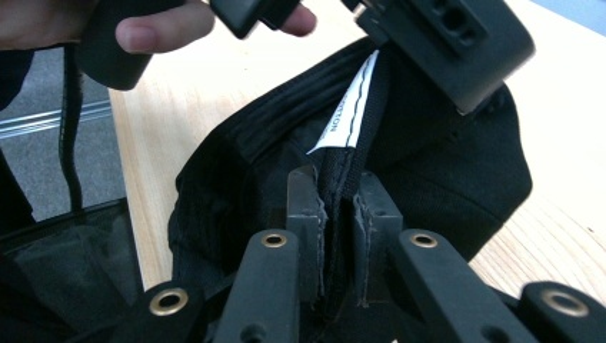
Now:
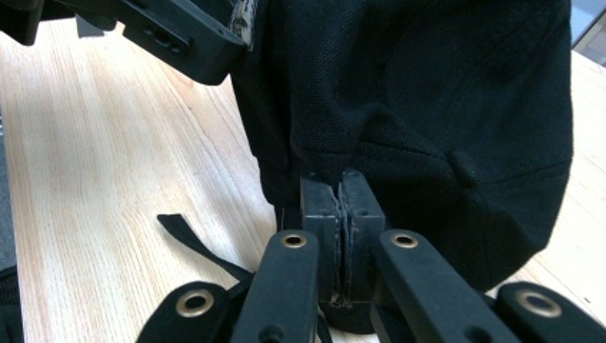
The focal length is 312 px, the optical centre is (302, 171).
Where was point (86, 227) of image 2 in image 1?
[168, 143]
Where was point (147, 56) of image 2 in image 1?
[211, 31]
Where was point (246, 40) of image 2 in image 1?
moved
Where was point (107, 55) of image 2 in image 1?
hidden
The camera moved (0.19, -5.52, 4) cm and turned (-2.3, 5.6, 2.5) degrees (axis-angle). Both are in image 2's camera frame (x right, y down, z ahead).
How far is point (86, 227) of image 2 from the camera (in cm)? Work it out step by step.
In image 1: (168, 143)
Lens distortion: small
With the camera's turn undone = (168, 143) rotated by (2.3, -5.6, -2.5) degrees = (128, 136)
Disparity in y = 136 - 227 = -91 px
Pixels from centre = 136 - 171 = -35 px
Depth = (focal length · move down - pixels from centre · move ahead) / disparity = (312 · (-5.52) - (-35) · 4) / (-91) = (-1722.24 - (-140)) / (-91) = -1582.24 / (-91) = 17.4 cm
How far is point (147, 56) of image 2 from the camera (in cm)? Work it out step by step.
In image 1: (211, 31)
Lens distortion: small
With the camera's turn undone = (211, 31) rotated by (2.3, -5.6, -2.5) degrees = (168, 15)
Disparity in y = 15 - 56 = -41 px
Pixels from centre = 15 - 171 = -156 px
Depth = (focal length · move down - pixels from centre · move ahead) / disparity = (312 · (-5.52) - (-156) · 4) / (-41) = (-1722.24 - (-624)) / (-41) = -1098.24 / (-41) = 26.8 cm
